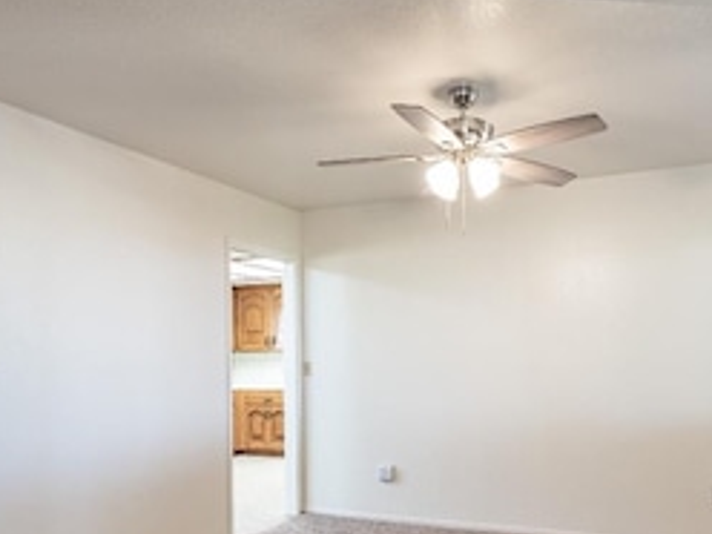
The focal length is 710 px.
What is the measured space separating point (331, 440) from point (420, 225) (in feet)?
5.54

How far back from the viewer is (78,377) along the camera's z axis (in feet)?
11.7

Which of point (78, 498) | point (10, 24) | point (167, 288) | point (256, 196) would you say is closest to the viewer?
point (10, 24)

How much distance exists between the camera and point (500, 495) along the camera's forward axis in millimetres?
4463

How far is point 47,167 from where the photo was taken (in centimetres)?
351

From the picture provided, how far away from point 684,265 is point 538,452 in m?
1.46

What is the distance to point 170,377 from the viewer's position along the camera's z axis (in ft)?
13.7

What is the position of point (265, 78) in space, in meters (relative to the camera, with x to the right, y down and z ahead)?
(-0.33, -0.70, 2.93)

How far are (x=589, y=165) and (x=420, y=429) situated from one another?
2055 millimetres

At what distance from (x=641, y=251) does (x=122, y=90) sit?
9.62ft

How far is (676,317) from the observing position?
4.04 m

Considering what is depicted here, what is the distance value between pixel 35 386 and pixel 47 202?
2.79ft

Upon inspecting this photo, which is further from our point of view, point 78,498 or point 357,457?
point 357,457

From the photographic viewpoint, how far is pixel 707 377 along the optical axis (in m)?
3.91

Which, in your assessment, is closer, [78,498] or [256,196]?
[78,498]

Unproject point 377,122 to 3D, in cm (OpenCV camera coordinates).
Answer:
(12, -64, 340)

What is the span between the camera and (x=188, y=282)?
4360 mm

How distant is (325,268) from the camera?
5289 millimetres

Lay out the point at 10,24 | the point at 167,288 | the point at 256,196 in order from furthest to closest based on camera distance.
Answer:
the point at 256,196 > the point at 167,288 > the point at 10,24

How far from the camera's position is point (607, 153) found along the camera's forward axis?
12.7 feet

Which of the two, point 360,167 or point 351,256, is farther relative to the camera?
point 351,256

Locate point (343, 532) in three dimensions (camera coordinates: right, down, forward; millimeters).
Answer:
(-71, 1775, 4529)

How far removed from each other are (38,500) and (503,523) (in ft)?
9.06
